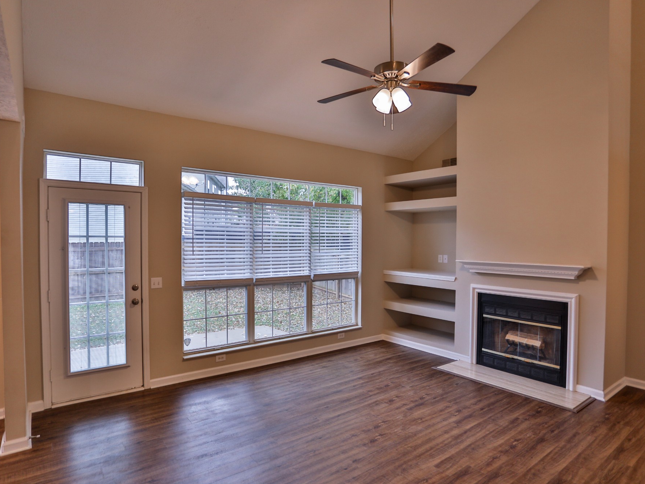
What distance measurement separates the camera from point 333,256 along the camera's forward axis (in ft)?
16.8

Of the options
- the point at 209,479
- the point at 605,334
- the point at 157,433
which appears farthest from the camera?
the point at 605,334

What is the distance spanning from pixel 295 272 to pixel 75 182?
102 inches

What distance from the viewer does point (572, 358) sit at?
11.7ft

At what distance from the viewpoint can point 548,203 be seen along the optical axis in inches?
148

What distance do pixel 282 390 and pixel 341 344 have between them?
161 cm

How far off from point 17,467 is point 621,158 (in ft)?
19.0

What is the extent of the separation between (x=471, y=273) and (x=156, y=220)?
3.69 meters

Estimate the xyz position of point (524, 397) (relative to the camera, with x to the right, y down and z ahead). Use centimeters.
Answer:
(199, 154, 353)

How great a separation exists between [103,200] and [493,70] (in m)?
4.47

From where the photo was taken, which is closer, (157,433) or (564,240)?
(157,433)

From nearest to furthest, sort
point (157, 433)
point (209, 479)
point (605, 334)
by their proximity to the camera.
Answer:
point (209, 479) < point (157, 433) < point (605, 334)

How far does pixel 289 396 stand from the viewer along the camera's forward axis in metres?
3.56

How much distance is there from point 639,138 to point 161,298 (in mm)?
5316

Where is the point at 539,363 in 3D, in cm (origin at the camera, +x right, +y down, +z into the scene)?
(233, 130, 383)

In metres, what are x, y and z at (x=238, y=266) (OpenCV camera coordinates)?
(-1.00, 0.29, 4.26)

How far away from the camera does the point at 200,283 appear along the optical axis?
3.98 m

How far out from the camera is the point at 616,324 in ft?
12.0

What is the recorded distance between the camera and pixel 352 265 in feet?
17.4

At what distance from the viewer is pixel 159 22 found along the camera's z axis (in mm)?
2894

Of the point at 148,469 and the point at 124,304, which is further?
the point at 124,304

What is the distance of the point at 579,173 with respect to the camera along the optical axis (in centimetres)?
353

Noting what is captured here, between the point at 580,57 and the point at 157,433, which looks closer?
the point at 157,433
